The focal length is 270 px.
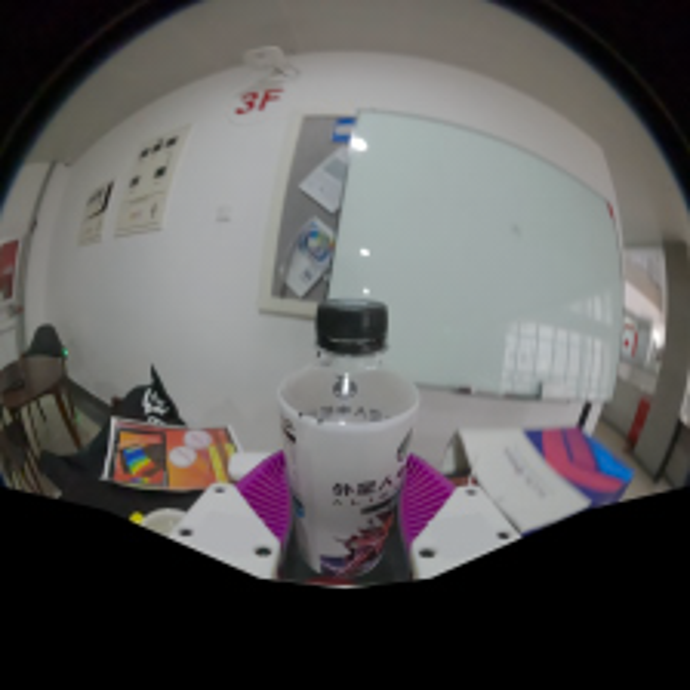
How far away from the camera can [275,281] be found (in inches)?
44.25

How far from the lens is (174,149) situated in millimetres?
1039

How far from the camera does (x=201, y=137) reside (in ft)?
3.371

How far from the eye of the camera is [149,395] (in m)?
0.606

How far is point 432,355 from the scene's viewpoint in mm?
700

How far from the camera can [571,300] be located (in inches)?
25.45

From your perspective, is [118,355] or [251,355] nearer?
[251,355]

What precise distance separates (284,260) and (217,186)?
0.596m

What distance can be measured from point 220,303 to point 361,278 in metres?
0.809

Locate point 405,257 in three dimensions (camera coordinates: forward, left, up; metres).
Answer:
(0.690, -0.161, 0.235)

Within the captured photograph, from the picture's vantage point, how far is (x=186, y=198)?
1105 mm

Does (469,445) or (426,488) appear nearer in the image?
(426,488)

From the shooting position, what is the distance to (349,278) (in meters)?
0.706

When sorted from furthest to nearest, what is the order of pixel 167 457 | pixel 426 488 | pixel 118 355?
pixel 118 355
pixel 167 457
pixel 426 488

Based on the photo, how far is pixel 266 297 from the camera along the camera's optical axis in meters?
1.139

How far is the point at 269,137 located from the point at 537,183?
4.059 ft

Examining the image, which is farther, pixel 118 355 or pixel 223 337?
pixel 118 355

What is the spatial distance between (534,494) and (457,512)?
0.365 meters

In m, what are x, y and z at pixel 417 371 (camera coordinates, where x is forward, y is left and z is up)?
(0.706, -0.193, -0.072)

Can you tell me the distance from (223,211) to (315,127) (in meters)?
0.616

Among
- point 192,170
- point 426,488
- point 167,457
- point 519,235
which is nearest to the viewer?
point 426,488

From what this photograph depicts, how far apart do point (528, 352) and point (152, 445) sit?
3.244 feet

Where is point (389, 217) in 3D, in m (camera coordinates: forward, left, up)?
(0.687, -0.123, 0.354)
